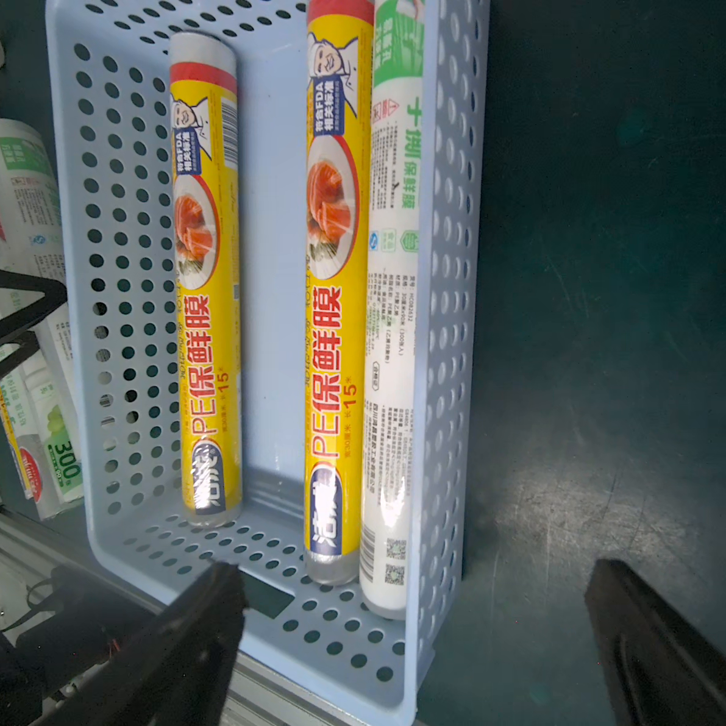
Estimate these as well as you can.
(1) What's the z-distance of the basket at pixel (356, 656) from the camera in mm? No need to be exact.
Solution: 204 mm
(2) side-to-side offset of the basket at pixel (356, 656) from fingertips
I need it in mm. No need to be exact.
Solution: 28 mm to the left
(3) Quick one: in the hand's frame, is the basket at pixel (356, 656) up or down from the tool line, and how far in mm? No need to be exact.
Solution: 127 mm down
